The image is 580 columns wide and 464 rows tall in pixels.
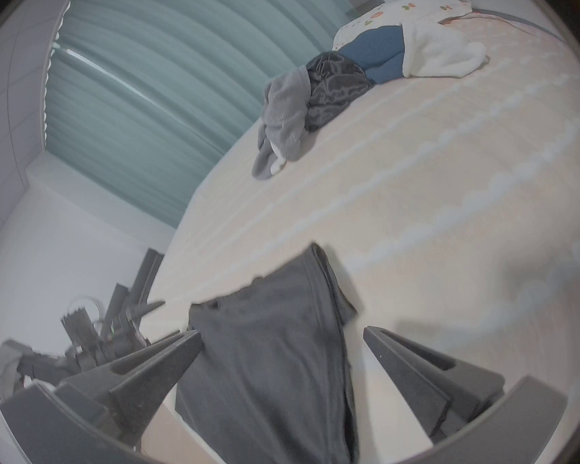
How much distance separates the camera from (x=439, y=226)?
0.112 metres

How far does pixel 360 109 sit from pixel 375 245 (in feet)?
0.855

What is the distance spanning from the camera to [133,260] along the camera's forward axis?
207.1 cm

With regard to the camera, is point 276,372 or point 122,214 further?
point 122,214

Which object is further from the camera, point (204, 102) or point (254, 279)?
point (204, 102)

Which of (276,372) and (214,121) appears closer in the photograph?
(276,372)

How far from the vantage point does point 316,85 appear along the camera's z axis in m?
0.308

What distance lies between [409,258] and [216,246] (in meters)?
0.382

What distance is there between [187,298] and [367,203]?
44.3 centimetres

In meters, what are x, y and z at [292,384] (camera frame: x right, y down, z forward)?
(0.004, 0.120, 0.113)

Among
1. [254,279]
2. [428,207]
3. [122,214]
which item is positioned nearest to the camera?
[428,207]

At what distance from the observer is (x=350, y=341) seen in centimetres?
11.6

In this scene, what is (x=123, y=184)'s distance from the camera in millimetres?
1727

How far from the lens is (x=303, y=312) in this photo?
0.144m

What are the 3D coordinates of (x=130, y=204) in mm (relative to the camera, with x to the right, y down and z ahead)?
(-2324, -444, 2014)

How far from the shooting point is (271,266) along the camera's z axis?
0.222 metres

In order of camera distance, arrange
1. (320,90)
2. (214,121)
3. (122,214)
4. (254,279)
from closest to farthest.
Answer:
(254,279) < (320,90) < (214,121) < (122,214)

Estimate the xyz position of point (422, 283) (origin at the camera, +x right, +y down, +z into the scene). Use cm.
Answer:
(9.1, 3.3, 10.3)

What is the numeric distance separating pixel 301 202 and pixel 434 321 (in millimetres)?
201

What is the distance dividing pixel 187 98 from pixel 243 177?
4.383 ft

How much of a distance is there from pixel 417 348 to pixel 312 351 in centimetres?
8.3

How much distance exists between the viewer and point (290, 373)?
11.8 cm

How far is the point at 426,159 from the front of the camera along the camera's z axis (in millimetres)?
142
